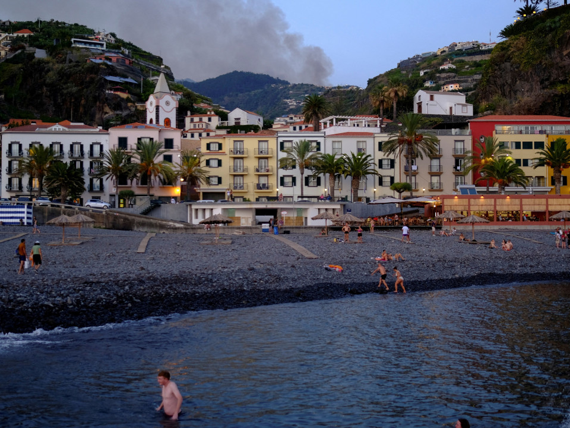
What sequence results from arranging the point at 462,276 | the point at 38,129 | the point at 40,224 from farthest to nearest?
1. the point at 38,129
2. the point at 40,224
3. the point at 462,276

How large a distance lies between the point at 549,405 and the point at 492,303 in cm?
1309

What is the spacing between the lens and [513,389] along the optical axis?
1517cm

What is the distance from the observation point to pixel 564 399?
14.4 m

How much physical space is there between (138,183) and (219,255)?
40.4 meters

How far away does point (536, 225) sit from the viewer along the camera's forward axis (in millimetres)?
56209

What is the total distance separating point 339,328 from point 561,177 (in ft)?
207

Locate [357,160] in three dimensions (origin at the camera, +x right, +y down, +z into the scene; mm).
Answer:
(8456, -6233, 66704)

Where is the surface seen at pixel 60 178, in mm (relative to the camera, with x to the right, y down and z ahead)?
(-24423, -3915, 61467)

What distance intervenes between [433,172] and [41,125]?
175 ft

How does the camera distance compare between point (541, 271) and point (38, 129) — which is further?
point (38, 129)

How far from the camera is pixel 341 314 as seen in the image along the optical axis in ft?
78.4

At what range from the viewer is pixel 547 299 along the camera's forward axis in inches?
1097

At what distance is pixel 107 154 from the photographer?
237 ft

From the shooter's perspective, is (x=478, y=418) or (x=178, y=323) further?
(x=178, y=323)

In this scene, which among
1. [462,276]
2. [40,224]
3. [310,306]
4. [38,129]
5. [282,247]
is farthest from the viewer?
[38,129]

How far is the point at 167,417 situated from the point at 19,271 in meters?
16.1

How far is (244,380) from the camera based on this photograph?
51.7 feet

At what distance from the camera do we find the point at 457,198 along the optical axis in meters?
56.6

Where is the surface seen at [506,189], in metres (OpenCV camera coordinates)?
(27.25, -2.96, 70.19)

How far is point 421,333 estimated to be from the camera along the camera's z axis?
68.7 ft

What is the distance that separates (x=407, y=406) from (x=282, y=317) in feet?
32.2

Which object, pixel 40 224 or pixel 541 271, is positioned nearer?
pixel 541 271
